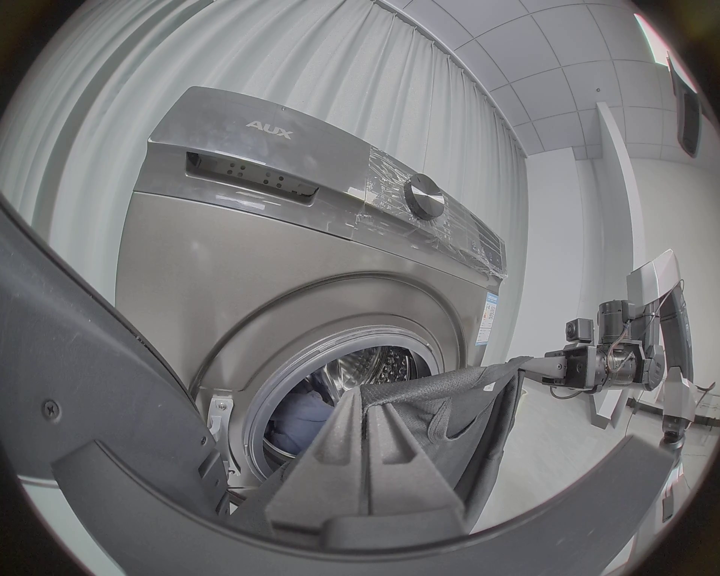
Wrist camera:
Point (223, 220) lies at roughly 0.137 metres from the camera.
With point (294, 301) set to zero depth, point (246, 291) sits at -0.028 metres.
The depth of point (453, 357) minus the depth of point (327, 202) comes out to 0.153 metres.
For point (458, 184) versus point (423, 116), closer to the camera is point (423, 116).
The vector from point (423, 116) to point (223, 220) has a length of 1.361 metres.
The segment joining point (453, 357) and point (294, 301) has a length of 0.300 metres.
